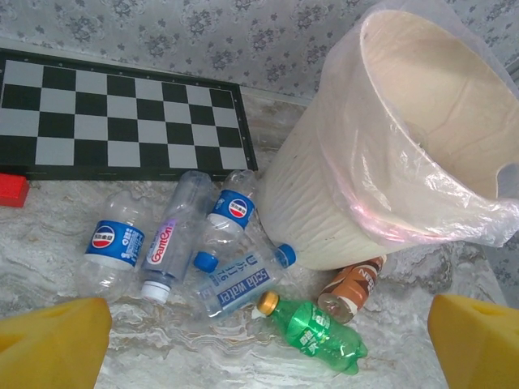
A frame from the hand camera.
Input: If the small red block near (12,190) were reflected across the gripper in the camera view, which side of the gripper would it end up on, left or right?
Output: right
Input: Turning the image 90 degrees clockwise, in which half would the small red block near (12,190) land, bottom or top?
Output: top
